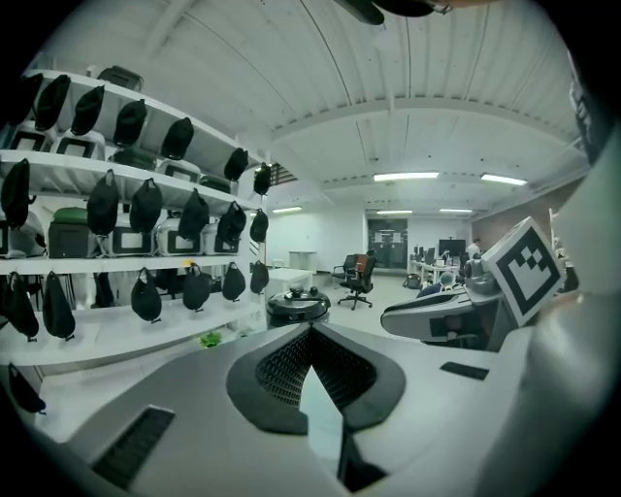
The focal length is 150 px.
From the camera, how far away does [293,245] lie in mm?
5317

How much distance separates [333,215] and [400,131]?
331.6cm

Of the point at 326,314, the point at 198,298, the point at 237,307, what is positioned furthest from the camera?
the point at 237,307

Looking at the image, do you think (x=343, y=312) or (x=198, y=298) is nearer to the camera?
(x=198, y=298)

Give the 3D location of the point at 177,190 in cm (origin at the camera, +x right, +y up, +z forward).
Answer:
(-74.6, 34.9, 63.2)

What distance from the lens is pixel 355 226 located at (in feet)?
15.140

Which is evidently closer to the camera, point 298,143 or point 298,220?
point 298,143

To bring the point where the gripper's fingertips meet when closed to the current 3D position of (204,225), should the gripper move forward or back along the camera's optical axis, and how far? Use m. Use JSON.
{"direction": "forward", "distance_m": 0.591}

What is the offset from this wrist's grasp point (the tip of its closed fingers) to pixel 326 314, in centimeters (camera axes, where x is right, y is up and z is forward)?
(6.3, -19.8, 44.5)

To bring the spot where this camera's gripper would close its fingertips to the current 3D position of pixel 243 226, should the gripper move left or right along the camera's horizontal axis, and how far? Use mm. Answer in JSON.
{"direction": "left", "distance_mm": 441}

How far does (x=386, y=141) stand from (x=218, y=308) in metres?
3.172

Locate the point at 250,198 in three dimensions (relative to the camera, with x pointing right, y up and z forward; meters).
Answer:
(-0.548, 0.509, 1.295)

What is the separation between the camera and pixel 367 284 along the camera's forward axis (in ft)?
8.552

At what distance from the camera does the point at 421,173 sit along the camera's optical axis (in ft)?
6.571

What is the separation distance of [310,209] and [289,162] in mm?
2729

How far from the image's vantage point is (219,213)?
4.069 ft

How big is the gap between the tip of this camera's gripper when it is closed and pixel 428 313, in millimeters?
103

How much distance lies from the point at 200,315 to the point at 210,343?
50.9cm

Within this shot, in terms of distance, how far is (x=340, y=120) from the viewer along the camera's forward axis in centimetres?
144.7

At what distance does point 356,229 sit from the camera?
15.090 ft

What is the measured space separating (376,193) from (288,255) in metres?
3.644

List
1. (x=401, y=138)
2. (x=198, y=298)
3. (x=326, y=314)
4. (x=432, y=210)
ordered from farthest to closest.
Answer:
(x=432, y=210) → (x=401, y=138) → (x=198, y=298) → (x=326, y=314)

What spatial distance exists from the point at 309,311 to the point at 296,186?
4421 millimetres

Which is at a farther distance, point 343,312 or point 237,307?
point 343,312

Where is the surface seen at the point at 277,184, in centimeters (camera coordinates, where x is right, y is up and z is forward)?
(-99.9, 213.0, 435.8)

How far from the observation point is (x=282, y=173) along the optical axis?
4.393m

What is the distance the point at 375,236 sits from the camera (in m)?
5.099
